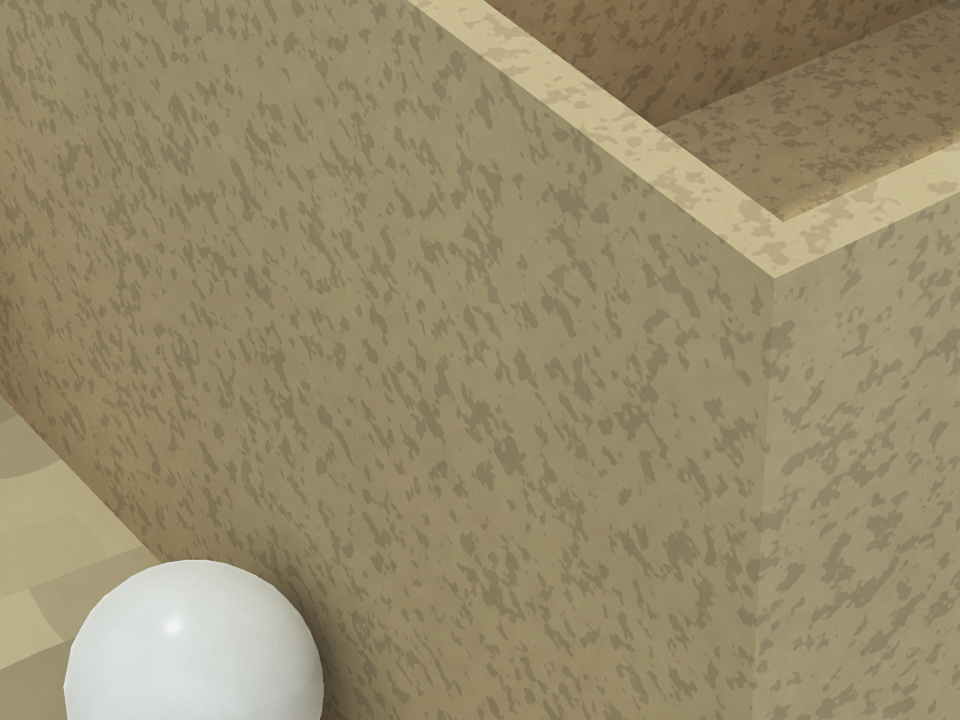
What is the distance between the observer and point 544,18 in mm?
874

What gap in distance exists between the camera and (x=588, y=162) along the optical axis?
1.786 feet

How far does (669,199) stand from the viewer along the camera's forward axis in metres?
0.527

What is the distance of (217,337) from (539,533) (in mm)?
121

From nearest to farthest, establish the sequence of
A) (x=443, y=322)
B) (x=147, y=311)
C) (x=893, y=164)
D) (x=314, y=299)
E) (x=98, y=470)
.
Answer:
(x=443, y=322) → (x=314, y=299) → (x=147, y=311) → (x=98, y=470) → (x=893, y=164)

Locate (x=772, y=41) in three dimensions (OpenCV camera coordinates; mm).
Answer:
(84, -92, 935)

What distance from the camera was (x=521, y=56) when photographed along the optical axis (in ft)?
1.840

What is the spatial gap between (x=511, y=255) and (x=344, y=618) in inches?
5.96

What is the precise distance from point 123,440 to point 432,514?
15.0 centimetres

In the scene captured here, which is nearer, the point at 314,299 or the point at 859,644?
the point at 859,644

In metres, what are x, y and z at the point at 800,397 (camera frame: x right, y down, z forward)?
(0.052, 0.006, 0.531)

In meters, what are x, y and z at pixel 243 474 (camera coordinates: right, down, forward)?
(-0.053, 0.025, 0.723)

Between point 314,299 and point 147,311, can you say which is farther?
point 147,311

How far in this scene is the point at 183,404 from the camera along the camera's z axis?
0.736 m

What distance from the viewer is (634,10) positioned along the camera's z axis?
893 millimetres

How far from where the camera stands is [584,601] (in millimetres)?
608

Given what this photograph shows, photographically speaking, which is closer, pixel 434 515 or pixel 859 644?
pixel 859 644

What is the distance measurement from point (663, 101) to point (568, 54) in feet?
0.146

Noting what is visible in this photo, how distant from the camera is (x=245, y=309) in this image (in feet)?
2.254

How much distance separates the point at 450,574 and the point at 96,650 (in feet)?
0.293

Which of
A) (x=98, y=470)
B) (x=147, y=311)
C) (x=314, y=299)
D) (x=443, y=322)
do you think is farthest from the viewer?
(x=98, y=470)

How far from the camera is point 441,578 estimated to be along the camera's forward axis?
657 millimetres

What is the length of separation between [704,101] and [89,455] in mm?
229
